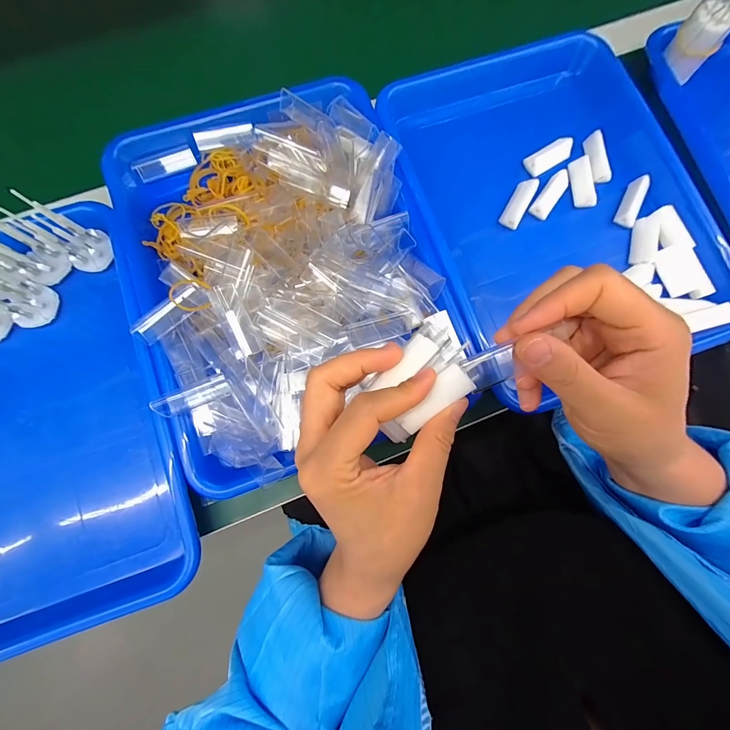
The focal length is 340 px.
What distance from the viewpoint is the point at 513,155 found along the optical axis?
14.08 inches

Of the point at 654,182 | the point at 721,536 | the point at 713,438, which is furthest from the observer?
the point at 654,182

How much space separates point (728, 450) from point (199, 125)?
474mm

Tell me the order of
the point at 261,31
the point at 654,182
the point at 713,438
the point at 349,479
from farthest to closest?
the point at 261,31 → the point at 654,182 → the point at 713,438 → the point at 349,479

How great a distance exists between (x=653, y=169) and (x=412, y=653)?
1.476 ft

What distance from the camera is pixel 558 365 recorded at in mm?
160

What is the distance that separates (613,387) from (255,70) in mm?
1571

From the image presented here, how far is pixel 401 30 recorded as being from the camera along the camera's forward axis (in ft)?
3.947

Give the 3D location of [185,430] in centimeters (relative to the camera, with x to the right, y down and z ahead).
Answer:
(-14.0, 5.1, 27.0)

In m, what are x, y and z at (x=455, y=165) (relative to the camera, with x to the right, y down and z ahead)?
(0.093, -0.204, 0.354)

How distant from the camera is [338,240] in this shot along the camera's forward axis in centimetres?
30.3

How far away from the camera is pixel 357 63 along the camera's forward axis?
1265mm

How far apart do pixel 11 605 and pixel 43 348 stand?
20.4 centimetres

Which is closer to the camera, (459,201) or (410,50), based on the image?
(459,201)

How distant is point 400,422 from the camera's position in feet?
0.624

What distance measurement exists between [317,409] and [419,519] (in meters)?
0.075

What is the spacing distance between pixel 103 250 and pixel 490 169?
37.9 cm

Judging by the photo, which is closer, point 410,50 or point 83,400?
point 83,400

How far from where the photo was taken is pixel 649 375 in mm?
161

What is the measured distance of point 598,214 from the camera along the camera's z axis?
1.111 feet

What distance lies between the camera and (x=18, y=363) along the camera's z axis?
299 mm

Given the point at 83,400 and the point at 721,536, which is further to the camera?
the point at 83,400

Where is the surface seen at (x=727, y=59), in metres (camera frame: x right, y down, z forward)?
(0.460, -0.388, 0.438)
